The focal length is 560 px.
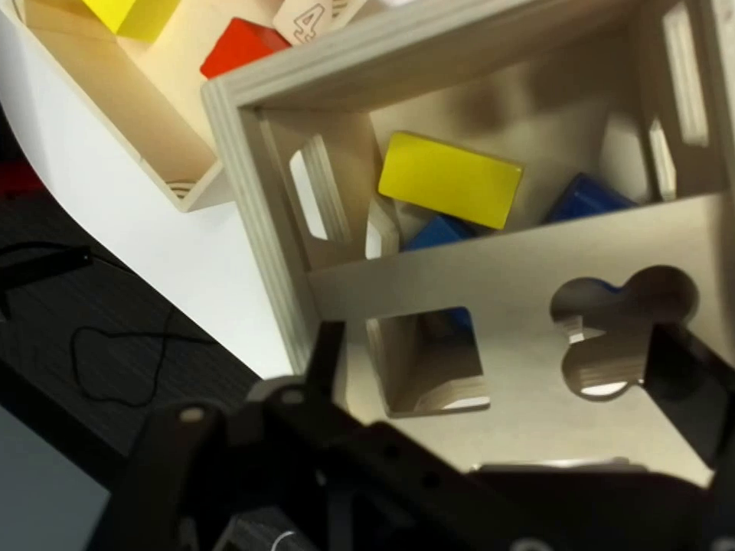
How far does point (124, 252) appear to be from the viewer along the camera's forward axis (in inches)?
14.29

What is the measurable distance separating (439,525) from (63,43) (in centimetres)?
30.2

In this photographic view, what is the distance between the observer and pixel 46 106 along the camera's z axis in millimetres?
350

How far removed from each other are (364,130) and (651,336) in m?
0.164

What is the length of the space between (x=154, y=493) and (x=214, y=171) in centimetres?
18.9

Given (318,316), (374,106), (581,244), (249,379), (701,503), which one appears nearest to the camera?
(701,503)

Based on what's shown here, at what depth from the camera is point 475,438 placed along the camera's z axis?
0.587 feet

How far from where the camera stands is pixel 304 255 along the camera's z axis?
18.0cm

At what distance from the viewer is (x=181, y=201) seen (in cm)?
26.6

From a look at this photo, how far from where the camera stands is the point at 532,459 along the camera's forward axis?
17.4 centimetres

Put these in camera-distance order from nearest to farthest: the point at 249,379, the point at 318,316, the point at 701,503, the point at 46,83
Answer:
the point at 701,503 → the point at 318,316 → the point at 46,83 → the point at 249,379

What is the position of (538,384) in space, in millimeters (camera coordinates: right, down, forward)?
(52, 33, 167)

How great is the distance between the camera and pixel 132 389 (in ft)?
4.719

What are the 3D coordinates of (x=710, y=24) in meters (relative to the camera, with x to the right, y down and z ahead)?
(0.078, -0.057, 0.125)

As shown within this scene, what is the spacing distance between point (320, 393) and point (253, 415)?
0.046 feet

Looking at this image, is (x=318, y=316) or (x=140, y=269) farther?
(x=140, y=269)

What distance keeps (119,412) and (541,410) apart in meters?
1.507

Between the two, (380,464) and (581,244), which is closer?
(380,464)

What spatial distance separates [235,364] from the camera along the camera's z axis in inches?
52.35

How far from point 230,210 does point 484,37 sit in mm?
205

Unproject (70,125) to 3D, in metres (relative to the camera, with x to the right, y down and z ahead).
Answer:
(-0.180, -0.091, 0.349)

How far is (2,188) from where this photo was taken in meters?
0.399

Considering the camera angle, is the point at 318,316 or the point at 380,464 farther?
the point at 318,316
